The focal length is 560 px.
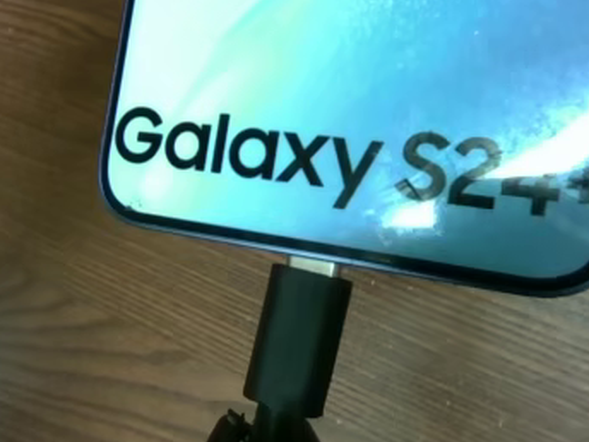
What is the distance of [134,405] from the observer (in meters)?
0.283

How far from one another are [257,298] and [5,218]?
175mm

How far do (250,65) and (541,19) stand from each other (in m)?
0.040

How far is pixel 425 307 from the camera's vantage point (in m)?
0.249

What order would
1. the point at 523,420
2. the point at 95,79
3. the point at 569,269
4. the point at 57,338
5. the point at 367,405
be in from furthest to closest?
the point at 95,79
the point at 57,338
the point at 367,405
the point at 523,420
the point at 569,269

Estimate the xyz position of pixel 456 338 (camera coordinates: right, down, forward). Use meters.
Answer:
(0.070, 0.051, 0.242)

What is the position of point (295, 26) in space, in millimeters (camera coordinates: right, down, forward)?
(0, -28, 82)

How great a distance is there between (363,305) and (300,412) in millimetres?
178

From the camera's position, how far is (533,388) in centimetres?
22.9

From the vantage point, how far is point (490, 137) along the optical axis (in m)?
0.075

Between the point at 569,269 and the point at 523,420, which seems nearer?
the point at 569,269

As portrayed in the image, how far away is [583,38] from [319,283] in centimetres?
4.8

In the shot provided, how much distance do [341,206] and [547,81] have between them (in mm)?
32

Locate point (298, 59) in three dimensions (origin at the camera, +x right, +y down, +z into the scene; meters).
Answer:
(0.001, -0.023, 0.081)

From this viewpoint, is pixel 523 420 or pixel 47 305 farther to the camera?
pixel 47 305

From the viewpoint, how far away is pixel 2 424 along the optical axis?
306mm

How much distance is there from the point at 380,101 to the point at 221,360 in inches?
8.59

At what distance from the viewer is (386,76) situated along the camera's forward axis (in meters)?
0.079

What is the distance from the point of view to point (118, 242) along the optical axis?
30.6 centimetres

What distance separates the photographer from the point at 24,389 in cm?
30.6

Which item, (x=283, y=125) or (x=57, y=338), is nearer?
(x=283, y=125)

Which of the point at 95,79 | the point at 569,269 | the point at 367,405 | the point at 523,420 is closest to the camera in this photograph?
the point at 569,269

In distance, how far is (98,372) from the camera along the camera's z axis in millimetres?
294
